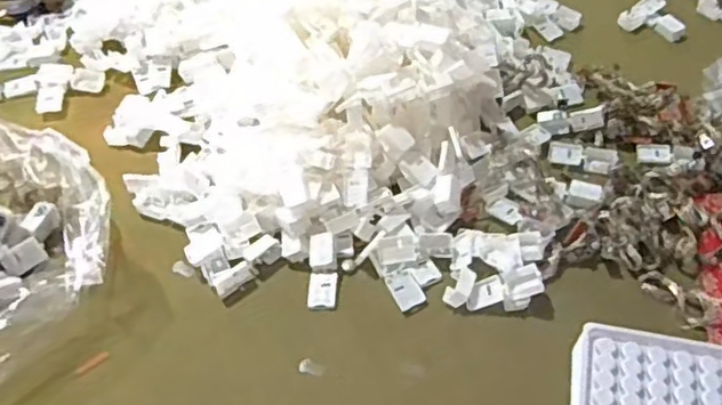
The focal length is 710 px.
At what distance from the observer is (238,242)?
0.532 metres

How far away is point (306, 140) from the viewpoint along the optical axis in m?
0.547

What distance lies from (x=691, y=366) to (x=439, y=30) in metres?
0.315

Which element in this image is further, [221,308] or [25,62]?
[25,62]

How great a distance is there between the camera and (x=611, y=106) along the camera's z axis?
1.934 feet

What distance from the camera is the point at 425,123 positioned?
1.835 ft

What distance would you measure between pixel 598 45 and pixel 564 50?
0.126 feet

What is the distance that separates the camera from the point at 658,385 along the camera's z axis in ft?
1.383

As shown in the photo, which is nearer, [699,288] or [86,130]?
[699,288]

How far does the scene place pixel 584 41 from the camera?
2.289ft

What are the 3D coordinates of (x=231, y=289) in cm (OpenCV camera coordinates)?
(-9.0, 6.1, 52.1)

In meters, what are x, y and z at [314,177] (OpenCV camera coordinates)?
(-0.033, -0.019, 0.539)

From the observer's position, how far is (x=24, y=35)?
0.713 m

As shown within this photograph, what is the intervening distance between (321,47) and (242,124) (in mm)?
93

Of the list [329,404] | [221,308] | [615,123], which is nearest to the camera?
[329,404]

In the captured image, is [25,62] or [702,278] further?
[25,62]

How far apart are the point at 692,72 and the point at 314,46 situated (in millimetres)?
362

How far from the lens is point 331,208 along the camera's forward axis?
21.15 inches

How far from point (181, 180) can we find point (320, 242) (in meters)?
0.126

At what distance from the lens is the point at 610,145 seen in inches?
23.52

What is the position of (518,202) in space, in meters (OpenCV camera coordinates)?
(0.125, 0.000, 0.549)

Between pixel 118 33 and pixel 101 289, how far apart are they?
0.284 m

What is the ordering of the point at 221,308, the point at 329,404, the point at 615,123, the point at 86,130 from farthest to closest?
the point at 86,130, the point at 615,123, the point at 221,308, the point at 329,404
